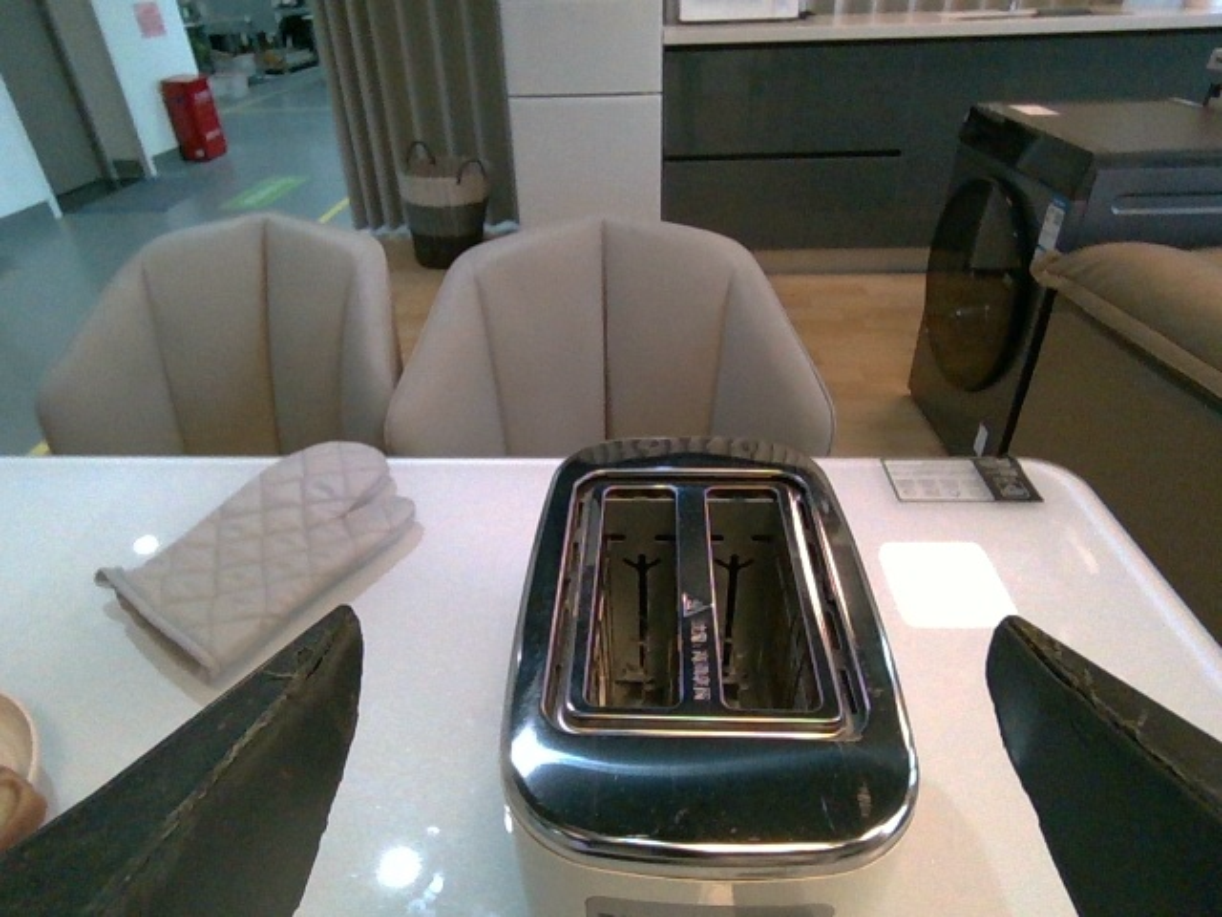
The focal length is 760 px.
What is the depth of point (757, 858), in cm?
23.9
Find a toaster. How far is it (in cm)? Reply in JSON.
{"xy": [711, 755], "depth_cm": 26.4}
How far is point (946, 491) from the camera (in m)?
0.717
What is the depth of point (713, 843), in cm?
24.1
